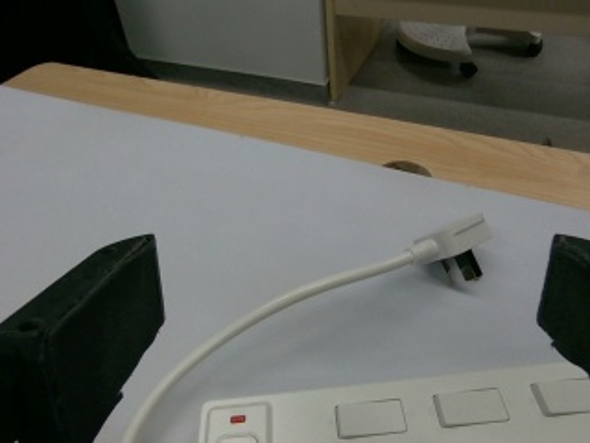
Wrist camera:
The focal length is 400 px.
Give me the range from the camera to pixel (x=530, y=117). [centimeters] 141.1 centimeters from the camera.
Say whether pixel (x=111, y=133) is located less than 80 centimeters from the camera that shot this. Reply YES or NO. YES
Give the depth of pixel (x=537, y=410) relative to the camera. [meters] It's about 0.167 meters away.
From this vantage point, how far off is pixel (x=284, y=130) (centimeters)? I'd estimate 41.3 centimeters.
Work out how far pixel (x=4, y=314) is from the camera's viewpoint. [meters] Looks like 0.264 meters.
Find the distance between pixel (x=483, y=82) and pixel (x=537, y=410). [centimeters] Roughly 171.5 centimeters in a straight line.
